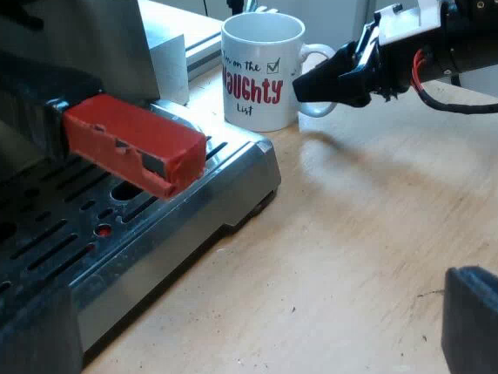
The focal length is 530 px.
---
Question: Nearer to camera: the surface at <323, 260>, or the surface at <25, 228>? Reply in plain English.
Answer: I'd say the surface at <25, 228>.

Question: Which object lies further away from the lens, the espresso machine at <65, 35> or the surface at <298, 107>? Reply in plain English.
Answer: That would be the surface at <298, 107>.

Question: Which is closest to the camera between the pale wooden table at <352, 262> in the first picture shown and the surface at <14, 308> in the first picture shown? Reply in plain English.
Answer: Pretty sure it's the surface at <14, 308> in the first picture shown.

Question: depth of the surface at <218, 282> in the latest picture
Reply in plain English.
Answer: It's about 37.6 centimetres away.

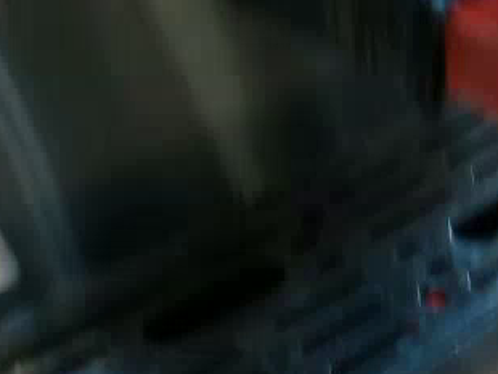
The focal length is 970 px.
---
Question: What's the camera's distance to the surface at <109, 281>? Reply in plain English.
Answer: The depth is 35.1 centimetres.

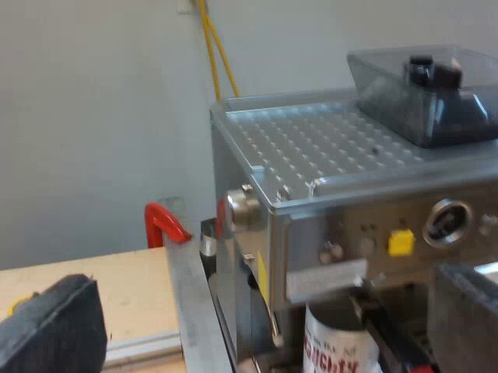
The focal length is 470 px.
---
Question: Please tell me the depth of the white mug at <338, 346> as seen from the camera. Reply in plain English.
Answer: It's roughly 47.3 centimetres from the lens.

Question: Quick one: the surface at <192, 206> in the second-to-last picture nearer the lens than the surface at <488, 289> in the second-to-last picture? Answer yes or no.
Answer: no

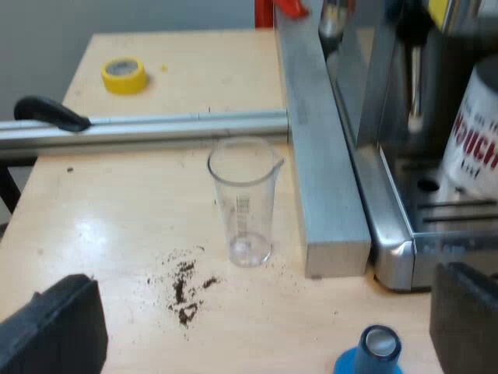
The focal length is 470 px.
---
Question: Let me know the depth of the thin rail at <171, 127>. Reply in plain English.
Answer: The thin rail at <171, 127> sits about 53.1 centimetres away.

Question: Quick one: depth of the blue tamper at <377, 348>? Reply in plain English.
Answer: Around 29.3 centimetres.

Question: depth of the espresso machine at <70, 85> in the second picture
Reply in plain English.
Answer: Somewhere near 32.6 centimetres.

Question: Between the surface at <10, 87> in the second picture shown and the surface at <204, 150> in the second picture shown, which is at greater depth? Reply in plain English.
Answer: The surface at <204, 150> in the second picture shown is the more distant one.

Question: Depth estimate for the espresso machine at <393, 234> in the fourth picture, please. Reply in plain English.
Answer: 37.3 centimetres or so.

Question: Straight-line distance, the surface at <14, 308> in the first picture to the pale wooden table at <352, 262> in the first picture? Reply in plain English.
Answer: Roughly 31.8 centimetres in a straight line.

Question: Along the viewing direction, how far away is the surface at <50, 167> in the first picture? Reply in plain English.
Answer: About 39.5 centimetres from the camera.

